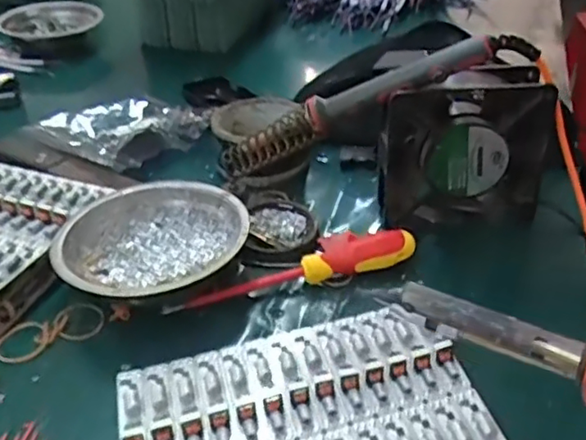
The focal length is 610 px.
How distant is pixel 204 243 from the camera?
1.493ft

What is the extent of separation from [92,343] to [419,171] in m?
0.25

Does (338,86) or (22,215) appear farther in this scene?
(338,86)

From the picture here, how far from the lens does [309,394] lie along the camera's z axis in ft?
1.15

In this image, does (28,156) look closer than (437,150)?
No

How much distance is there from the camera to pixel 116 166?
1.794 ft

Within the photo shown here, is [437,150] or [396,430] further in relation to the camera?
[437,150]

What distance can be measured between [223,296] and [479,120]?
0.716 feet

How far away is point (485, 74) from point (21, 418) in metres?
0.37

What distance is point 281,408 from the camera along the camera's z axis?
347 millimetres

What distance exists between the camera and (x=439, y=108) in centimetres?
42.4

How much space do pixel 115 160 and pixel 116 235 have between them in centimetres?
10.2

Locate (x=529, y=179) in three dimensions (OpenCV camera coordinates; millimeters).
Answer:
(183, -31, 461)

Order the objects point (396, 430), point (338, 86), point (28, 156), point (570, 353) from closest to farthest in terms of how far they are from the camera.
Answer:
point (570, 353) < point (396, 430) < point (28, 156) < point (338, 86)

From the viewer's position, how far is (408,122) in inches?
16.86

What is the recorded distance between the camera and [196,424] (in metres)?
0.34

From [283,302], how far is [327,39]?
2.042 feet

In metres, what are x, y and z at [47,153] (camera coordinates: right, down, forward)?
(-0.221, -0.060, 0.570)

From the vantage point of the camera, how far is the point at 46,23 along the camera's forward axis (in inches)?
33.73

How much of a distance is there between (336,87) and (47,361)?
1.449ft

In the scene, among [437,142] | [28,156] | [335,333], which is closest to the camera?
[335,333]

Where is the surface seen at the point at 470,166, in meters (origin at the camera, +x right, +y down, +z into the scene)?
(0.131, -0.039, 0.442)

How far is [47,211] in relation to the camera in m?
0.46
